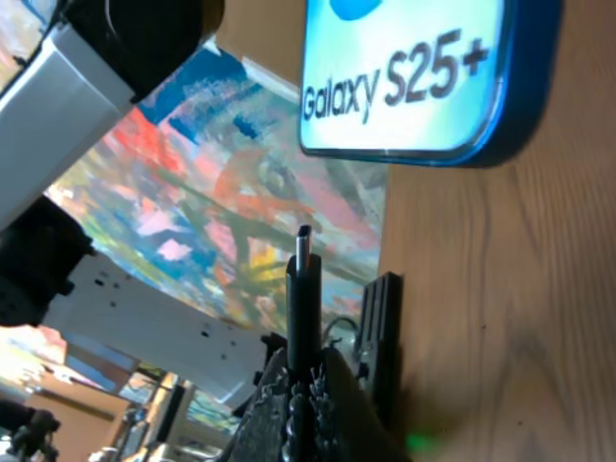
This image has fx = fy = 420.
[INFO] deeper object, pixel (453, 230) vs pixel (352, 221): Pixel (352, 221)
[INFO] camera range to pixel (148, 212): 126.4 cm
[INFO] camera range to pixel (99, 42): 20.5 cm
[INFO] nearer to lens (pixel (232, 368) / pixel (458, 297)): Pixel (232, 368)
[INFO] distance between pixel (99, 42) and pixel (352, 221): 91.9 cm
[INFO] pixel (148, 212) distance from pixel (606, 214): 117.7 cm
